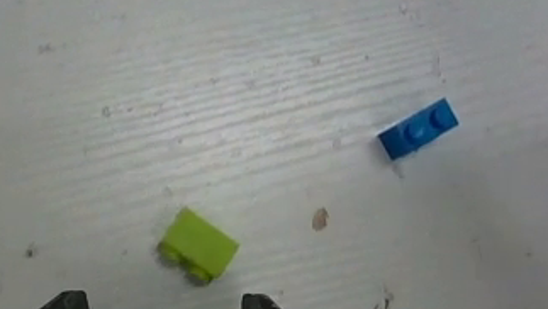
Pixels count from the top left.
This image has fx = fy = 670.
Camera's view: is rightward or leftward the way to push the blue brick at (426, 124) so it ends up touching the yellow-green brick at (192, 243)?
Leftward
After mirroring the image top-to-bottom, which would appear higher, the yellow-green brick at (192, 243) or the blue brick at (426, 124)?
The yellow-green brick
Putting the blue brick at (426, 124) and the yellow-green brick at (192, 243) in a lunchbox without changing their sideways order in the image, on which side does the yellow-green brick at (192, 243) end up: right or left?
Left
Reading the image line by line, starting at the top like a page of text, which of the blue brick at (426, 124) or the yellow-green brick at (192, 243) comes later?
The yellow-green brick
